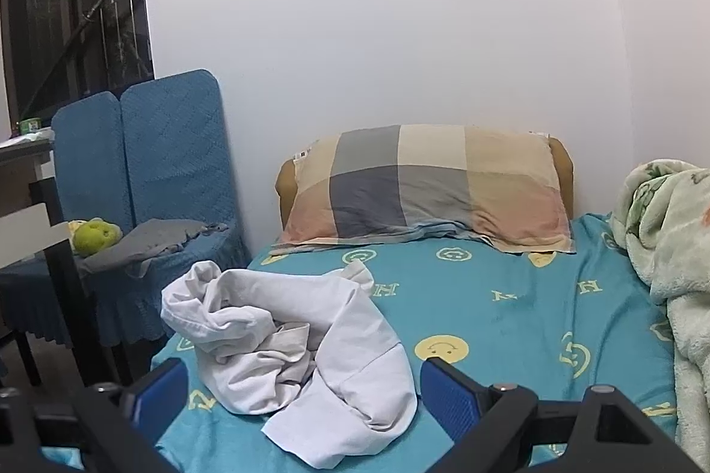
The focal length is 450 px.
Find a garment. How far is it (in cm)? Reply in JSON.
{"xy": [305, 351], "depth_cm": 51.5}
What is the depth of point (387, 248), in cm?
99.5
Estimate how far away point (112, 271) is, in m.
1.143
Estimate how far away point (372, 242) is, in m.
1.041
